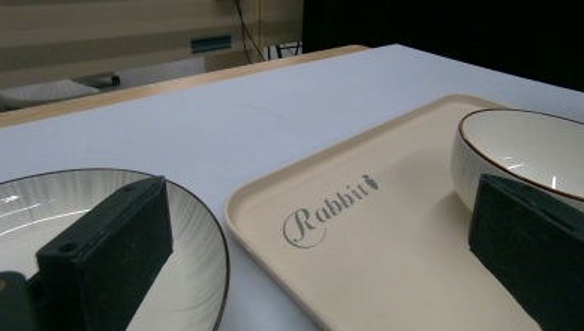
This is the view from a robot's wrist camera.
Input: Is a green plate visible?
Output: nope
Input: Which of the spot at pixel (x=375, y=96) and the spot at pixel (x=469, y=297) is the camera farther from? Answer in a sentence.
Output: The spot at pixel (x=375, y=96) is deeper.
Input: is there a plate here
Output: yep
